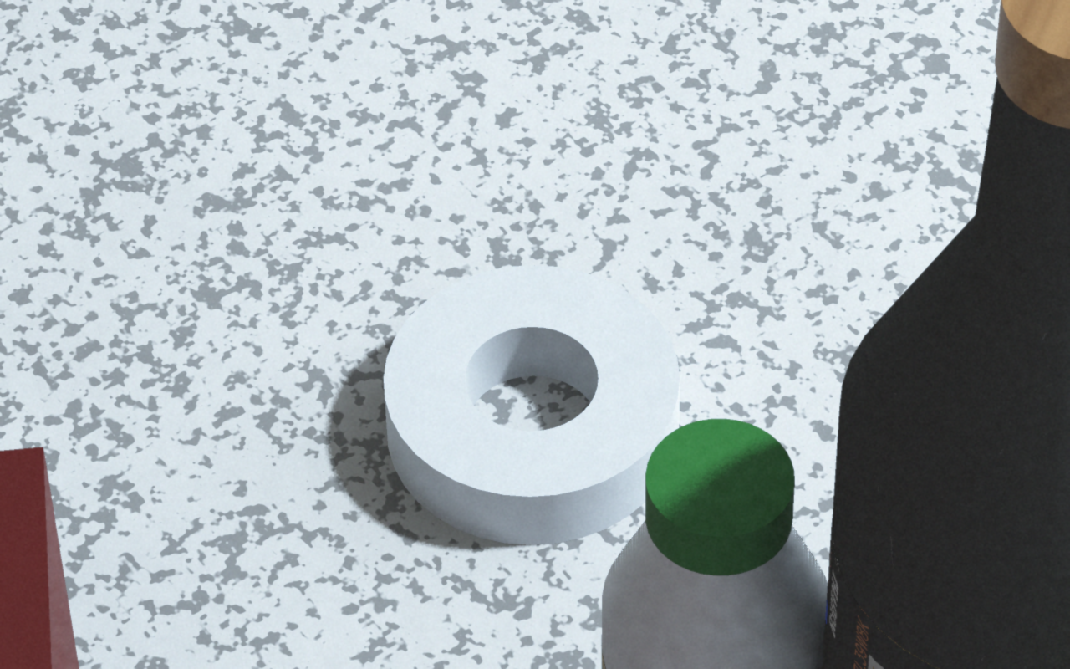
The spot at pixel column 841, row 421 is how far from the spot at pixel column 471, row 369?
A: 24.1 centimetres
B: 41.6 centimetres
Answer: A
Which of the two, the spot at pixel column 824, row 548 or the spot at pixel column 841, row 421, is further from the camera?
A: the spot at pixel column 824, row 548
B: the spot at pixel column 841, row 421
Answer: A
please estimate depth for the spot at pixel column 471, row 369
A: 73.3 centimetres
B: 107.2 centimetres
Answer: B
